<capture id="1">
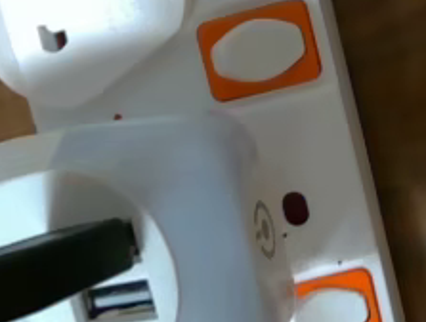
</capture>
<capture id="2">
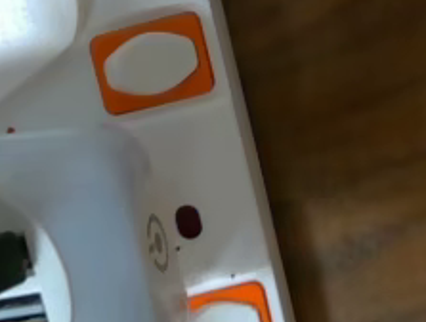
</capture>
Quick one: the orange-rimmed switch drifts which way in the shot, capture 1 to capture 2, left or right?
left

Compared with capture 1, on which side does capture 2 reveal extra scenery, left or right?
right

